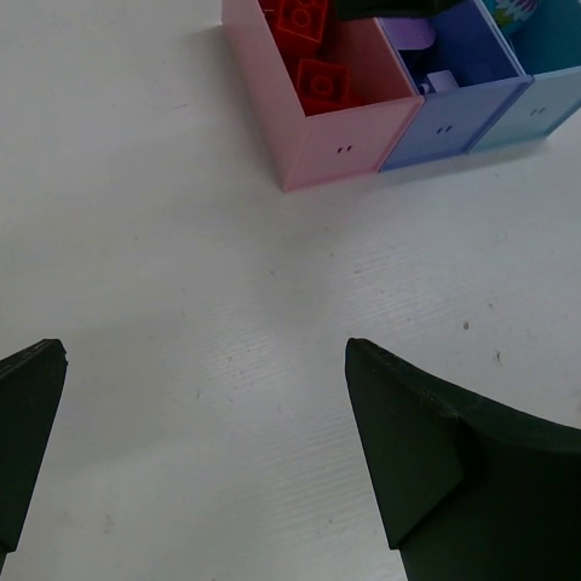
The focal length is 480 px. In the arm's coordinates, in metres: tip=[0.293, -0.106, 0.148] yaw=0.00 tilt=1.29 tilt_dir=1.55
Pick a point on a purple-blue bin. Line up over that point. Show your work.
Purple-blue bin: pixel (471, 49)
Where the gripper would land: (196, 416)
Gap right in the picture: about 0.186 m
Gap up in the picture: about 0.239 m
Picture right, in the arm's axes = (cos(yaw), sin(yaw)) = (cos(0.00), sin(0.00)) = (1.000, 0.000)
Picture up, in the arm's axes = (-sin(yaw), cos(yaw)) = (0.000, 1.000)
Move = gap right * picture right + gap up * picture up = 0.186 * (1.000, 0.000) + 0.239 * (0.000, 1.000) = (0.186, 0.239) m
Goal = tip + move = (0.293, -0.106) + (0.186, 0.239) = (0.479, 0.133) m
Length of the move = sqrt(0.186^2 + 0.239^2) = 0.303 m
Lined up before moving (within 0.02 m)? 0.303 >= 0.02, so no
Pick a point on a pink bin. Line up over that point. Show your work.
Pink bin: pixel (333, 145)
Where the gripper would land: (196, 416)
Gap right in the picture: about 0.084 m
Gap up in the picture: about 0.160 m
Picture right, in the arm's axes = (cos(yaw), sin(yaw)) = (cos(0.00), sin(0.00)) = (1.000, 0.000)
Picture up, in the arm's axes = (-sin(yaw), cos(yaw)) = (0.000, 1.000)
Move = gap right * picture right + gap up * picture up = 0.084 * (1.000, 0.000) + 0.160 * (0.000, 1.000) = (0.084, 0.160) m
Goal = tip + move = (0.293, -0.106) + (0.084, 0.160) = (0.377, 0.054) m
Length of the move = sqrt(0.084^2 + 0.160^2) = 0.181 m
Lined up before moving (within 0.02 m)? 0.181 >= 0.02, so no
